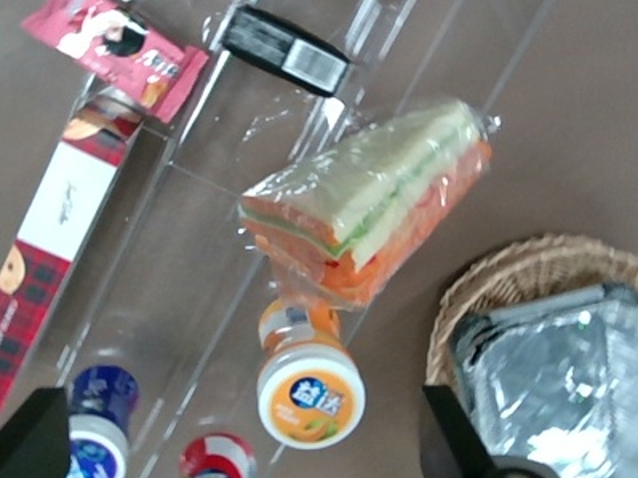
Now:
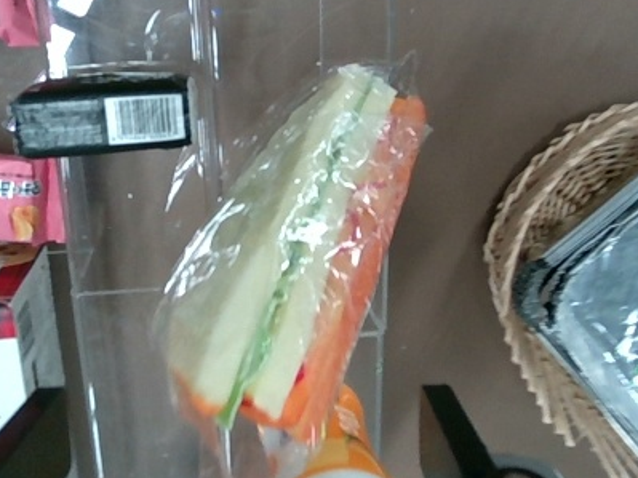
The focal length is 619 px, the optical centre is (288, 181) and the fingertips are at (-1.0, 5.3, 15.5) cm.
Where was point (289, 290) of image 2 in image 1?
[389, 206]
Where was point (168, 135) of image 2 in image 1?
[322, 84]
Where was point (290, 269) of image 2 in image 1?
[394, 194]
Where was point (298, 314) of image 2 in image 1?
[388, 222]
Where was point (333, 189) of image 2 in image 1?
[430, 167]
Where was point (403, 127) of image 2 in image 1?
[477, 158]
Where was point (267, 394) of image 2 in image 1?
[359, 255]
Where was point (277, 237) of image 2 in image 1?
[394, 172]
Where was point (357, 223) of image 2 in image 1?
[434, 194]
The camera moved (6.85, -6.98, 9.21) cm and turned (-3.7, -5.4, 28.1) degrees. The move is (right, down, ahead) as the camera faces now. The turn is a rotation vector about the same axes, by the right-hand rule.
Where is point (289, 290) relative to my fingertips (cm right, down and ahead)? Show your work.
Match in image 1: (389, 206)
Lens distortion: small
Without the rotation = (389, 206) rotated by (3.7, 5.4, -28.1) degrees = (438, 102)
Disparity in y = 102 − 290 = -188 px
Pixels from centre = 102 − 181 = -79 px
Depth = (focal length × move down − pixels from centre × move ahead) / disparity = (619 × (-6.98) − (-79) × 9.21) / (-188) = (-4320.62 − (-727.59)) / (-188) = -3593.03 / (-188) = 19.1 cm
Right of the camera = (x − centre x) × depth / focal length = (289 − 288) × 19.1 / 619 = 0.0 cm
Down from the camera = (y − centre y) × depth / focal length = (290 − 181) × 19.1 / 619 = 3.4 cm
From the fingertips = (right, down, depth) − fingertips = (0.0, 3.4, 19.1) − (-1.0, 5.3, 15.5) = (1.0, -1.9, 3.6) cm
Between the fingers? no
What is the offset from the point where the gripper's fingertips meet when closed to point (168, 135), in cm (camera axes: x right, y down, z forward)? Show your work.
Match in image 1: (322, 84)
Lens distortion: small
Without the rotation = (322, 84) rotated by (3.7, 5.4, -28.1) degrees = (319, 25)
Disparity in x = 319 − 168 = 151 px
Pixels from centre = 319 − 288 = 31 px
Depth = (focal length × move right − pixels from centre × move ahead) / disparity = (619 × 6.85 − 31 × 9.21) / 151 = (4240.15 − 285.51) / 151 = 3954.64 / 151 = 26.2 cm
Right of the camera = (x − centre x) × depth / focal length = (168 − 288) × 26.2 / 619 = -5.1 cm
Down from the camera = (y − centre y) × depth / focal length = (135 − 181) × 26.2 / 619 = -1.9 cm
From the fingertips = (right, down, depth) − fingertips = (-5.1, -1.9, 26.2) − (-1.0, 5.3, 15.5) = (-4.1, -7.2, 10.7) cm
Between the fingers? no
